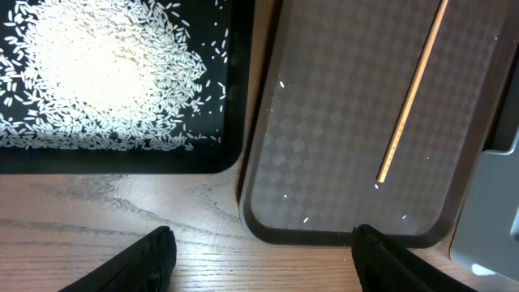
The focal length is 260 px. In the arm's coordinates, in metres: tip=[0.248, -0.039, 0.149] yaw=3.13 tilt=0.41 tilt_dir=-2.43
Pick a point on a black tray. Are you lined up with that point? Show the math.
Black tray: pixel (213, 156)
Spot straight below the gripper: (209, 156)
Gap right in the image ~ 0.004 m
Gap up in the image ~ -0.002 m
Image right, in the arm's axes = (cos(yaw), sin(yaw)) = (cos(3.13), sin(3.13)) = (-1.000, 0.012)
Image up, in the arm's axes = (-sin(yaw), cos(yaw)) = (-0.012, -1.000)
Move = gap right * image right + gap up * image up = 0.004 * (-1.000, 0.012) + (-0.002) * (-0.012, -1.000) = (-0.004, 0.002) m
New position = tip + move = (0.248, -0.039) + (-0.004, 0.002) = (0.244, -0.037) m
Distance to move = sqrt((-0.004)**2 + 0.002**2) = 0.004 m
Lined up (within 0.02 m)? 0.004 < 0.02, so yes
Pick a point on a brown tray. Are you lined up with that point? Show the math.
Brown tray: pixel (349, 45)
Spot straight below the gripper: (209, 156)
Gap right in the image ~ 0.139 m
Gap up in the image ~ 0.103 m
Image right, in the arm's axes = (cos(yaw), sin(yaw)) = (cos(3.13), sin(3.13)) = (-1.000, 0.012)
Image up, in the arm's axes = (-sin(yaw), cos(yaw)) = (-0.012, -1.000)
Move = gap right * image right + gap up * image up = 0.139 * (-1.000, 0.012) + 0.103 * (-0.012, -1.000) = (-0.140, -0.101) m
New position = tip + move = (0.248, -0.039) + (-0.140, -0.101) = (0.108, -0.140) m
Distance to move = sqrt((-0.140)**2 + (-0.101)**2) = 0.173 m
Lined up (within 0.02 m)? 0.173 >= 0.02, so no
